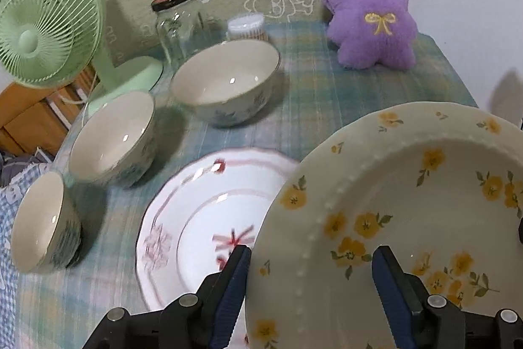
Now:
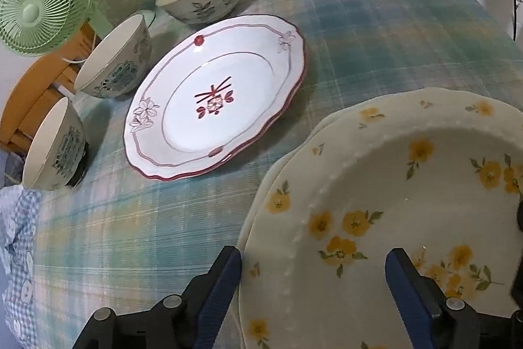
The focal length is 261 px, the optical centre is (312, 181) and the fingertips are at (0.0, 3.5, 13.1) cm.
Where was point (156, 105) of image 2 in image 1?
[169, 235]
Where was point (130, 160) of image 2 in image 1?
[145, 298]
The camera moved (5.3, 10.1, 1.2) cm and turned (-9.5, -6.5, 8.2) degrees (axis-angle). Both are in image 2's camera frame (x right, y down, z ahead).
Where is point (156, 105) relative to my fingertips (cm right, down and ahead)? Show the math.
Same point in image 1: (169, 235)
Lens distortion: too large to triangulate
Estimated depth: about 20.9 cm
Right of the camera: about -14.8 cm
Down from the camera: about -7.2 cm
Offset = (right, down, depth) - fingertips = (-14.8, -7.2, 20.9) - (0.0, 3.5, 13.1) = (-14.8, -10.7, 7.8) cm
Is that point where the fingertips would close? no
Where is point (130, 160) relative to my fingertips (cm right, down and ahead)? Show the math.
Same point in image 1: (145, 298)
Lens distortion: too large to triangulate
Estimated depth: about 16.8 cm
Right of the camera: about -14.3 cm
Down from the camera: about -1.6 cm
Offset = (right, down, depth) - fingertips = (-14.3, -1.6, 16.8) - (0.0, 3.5, 13.1) = (-14.3, -5.1, 3.7) cm
Is that point where the fingertips would close? no
